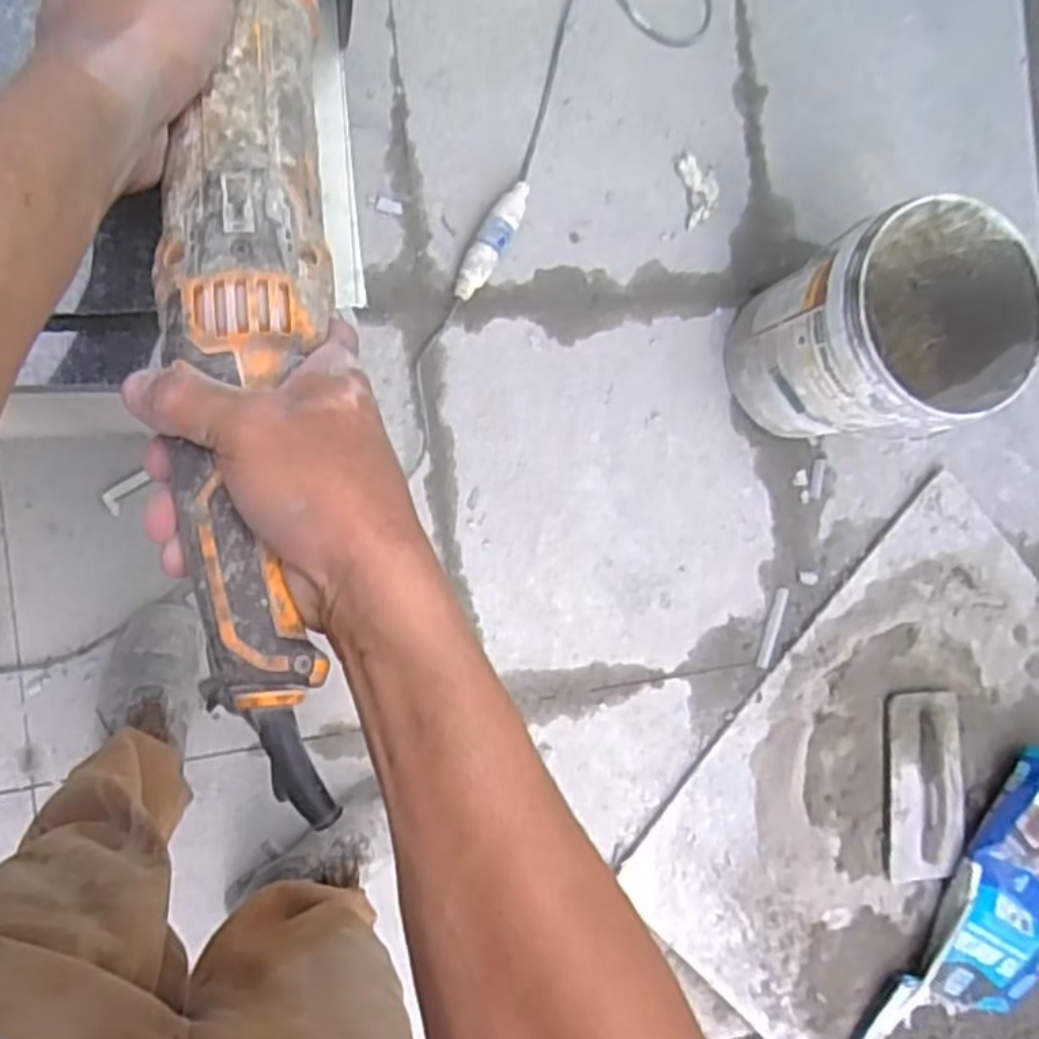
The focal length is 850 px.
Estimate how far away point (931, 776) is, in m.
1.38
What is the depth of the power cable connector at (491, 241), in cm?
124.0
